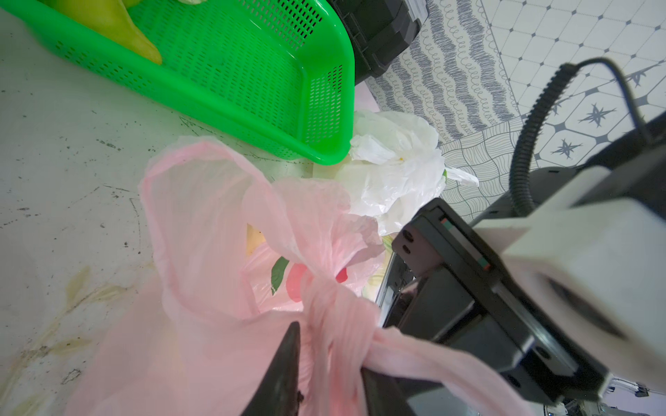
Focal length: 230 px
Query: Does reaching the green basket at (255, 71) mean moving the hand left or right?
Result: Left
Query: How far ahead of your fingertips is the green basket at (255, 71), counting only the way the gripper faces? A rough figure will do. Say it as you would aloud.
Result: Thirty-six centimetres
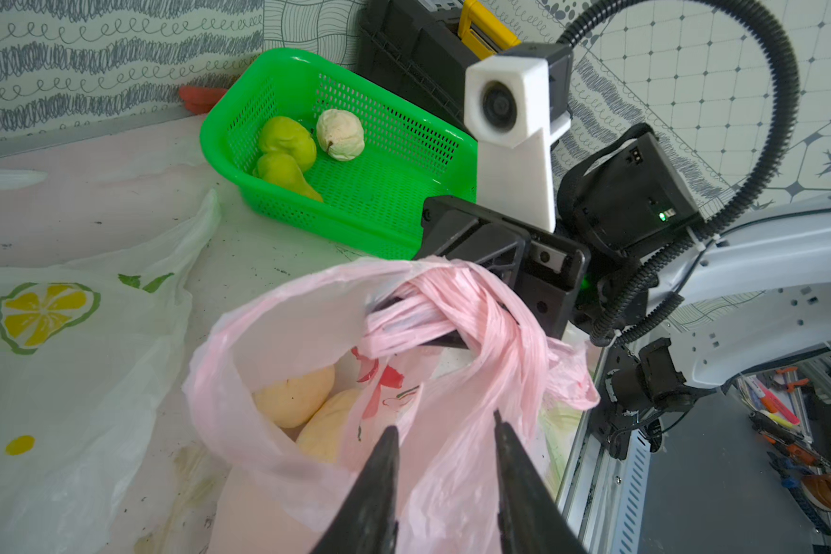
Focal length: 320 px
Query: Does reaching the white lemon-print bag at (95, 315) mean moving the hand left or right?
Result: Left
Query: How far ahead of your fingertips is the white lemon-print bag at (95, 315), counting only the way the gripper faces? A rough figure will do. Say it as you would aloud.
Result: Fifteen centimetres
